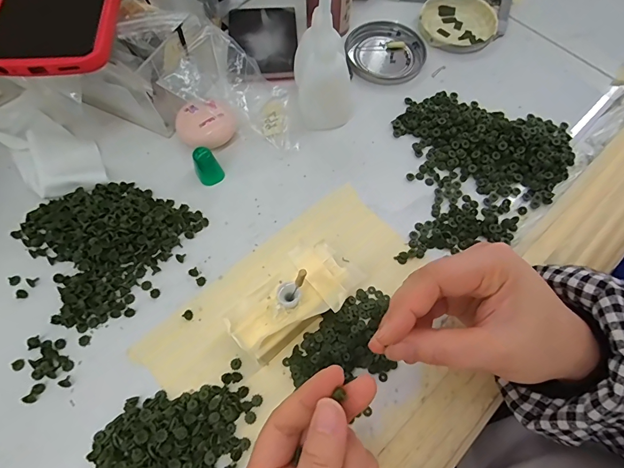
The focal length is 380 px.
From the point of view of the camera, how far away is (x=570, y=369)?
7.67 inches

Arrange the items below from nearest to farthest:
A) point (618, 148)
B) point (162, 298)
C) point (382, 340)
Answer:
point (382, 340) → point (162, 298) → point (618, 148)

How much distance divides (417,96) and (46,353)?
1.185 ft

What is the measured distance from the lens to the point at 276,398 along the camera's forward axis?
0.246m

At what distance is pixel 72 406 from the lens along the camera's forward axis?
0.811ft

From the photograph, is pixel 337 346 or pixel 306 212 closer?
pixel 337 346

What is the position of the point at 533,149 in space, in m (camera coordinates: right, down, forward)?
(0.188, -0.072, 0.310)

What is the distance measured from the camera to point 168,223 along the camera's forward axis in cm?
29.3

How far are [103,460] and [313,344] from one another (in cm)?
14.0

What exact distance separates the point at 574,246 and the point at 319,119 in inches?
9.10

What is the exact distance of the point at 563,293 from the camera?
0.754 feet

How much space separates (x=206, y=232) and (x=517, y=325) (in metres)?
0.223

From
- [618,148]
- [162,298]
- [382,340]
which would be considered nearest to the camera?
[382,340]

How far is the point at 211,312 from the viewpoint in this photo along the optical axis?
272 mm

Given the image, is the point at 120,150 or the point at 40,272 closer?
the point at 40,272

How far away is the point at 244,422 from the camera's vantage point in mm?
242

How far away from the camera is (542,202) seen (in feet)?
0.995

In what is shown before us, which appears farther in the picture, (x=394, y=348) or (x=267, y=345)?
(x=267, y=345)

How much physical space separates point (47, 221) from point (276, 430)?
0.755 feet

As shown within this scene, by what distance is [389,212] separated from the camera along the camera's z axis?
0.302 metres

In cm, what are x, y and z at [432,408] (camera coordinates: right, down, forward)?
(8.0, 11.5, 24.3)

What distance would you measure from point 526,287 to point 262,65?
11.90 inches

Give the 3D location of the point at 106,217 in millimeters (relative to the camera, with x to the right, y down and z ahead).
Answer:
(-148, -12, 282)
